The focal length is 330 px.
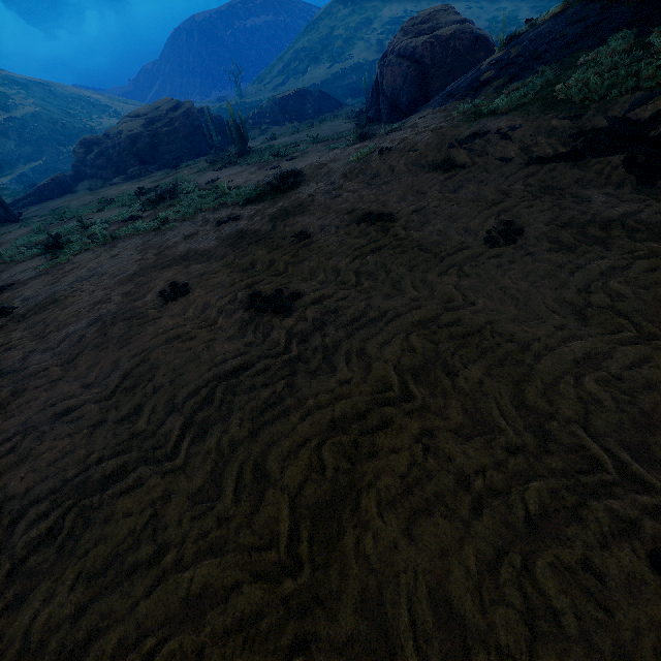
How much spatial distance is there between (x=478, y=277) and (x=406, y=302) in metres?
0.91

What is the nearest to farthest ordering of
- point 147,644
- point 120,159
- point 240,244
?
1. point 147,644
2. point 240,244
3. point 120,159

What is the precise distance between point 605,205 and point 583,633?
4.89 metres

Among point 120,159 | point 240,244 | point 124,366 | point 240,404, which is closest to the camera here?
point 240,404

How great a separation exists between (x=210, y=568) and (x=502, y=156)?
7481mm

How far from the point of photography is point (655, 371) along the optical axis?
236cm

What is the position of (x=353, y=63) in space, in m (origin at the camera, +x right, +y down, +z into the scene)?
(4.11, -47.18, 58.41)

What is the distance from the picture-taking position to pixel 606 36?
770 centimetres

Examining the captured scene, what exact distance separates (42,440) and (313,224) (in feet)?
17.1

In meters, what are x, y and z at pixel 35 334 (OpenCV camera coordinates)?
(-4.84, 0.06, 5.43)

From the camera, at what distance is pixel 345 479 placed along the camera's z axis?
2.25 meters

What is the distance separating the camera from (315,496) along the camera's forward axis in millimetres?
2209

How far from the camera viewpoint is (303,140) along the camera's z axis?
2092cm

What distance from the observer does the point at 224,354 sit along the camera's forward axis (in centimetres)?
376

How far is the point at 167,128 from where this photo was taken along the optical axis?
93.2 feet

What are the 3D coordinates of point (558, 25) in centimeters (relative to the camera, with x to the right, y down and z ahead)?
(632, -847, 917)

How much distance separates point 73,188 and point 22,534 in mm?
34933

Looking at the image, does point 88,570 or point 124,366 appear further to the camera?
point 124,366

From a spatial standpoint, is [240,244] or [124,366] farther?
[240,244]

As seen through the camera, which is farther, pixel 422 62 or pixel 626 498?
pixel 422 62

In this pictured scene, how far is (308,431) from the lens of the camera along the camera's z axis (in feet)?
8.66

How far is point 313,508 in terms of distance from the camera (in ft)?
7.07

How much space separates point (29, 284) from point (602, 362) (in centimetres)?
1098
